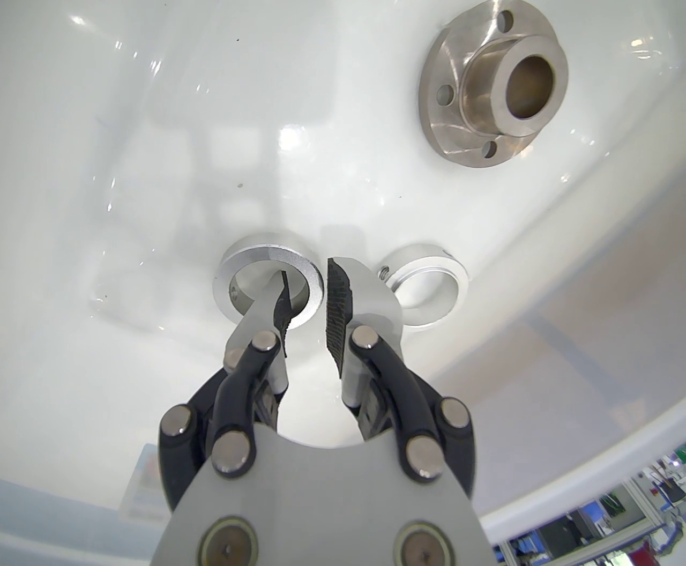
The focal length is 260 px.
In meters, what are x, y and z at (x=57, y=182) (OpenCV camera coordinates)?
(-0.101, -0.033, 0.088)

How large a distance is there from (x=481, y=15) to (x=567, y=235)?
122mm

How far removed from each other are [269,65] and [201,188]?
0.049m

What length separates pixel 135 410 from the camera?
174mm

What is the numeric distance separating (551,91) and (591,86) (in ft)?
0.161

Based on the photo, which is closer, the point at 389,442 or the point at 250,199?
the point at 389,442

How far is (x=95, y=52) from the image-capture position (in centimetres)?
7.0

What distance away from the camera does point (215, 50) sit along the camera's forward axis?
0.075m

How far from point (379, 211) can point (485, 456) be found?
15.9 centimetres

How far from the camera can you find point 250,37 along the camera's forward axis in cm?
7.5

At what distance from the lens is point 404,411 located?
2.54 inches

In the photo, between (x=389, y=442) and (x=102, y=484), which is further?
(x=102, y=484)

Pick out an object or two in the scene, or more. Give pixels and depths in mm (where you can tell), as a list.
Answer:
- silver metal collar ring (270, 253)
- shallow glossy white tray (161, 134): 86 mm
- steel flanged bushing (493, 91): 70 mm

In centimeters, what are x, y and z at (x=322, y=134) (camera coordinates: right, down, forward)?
(-0.4, -5.0, 9.3)

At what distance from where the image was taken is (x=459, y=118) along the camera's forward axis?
0.285 feet

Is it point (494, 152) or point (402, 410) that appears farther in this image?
point (494, 152)

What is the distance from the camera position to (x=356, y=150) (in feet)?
0.320

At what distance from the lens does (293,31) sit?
7.5 cm
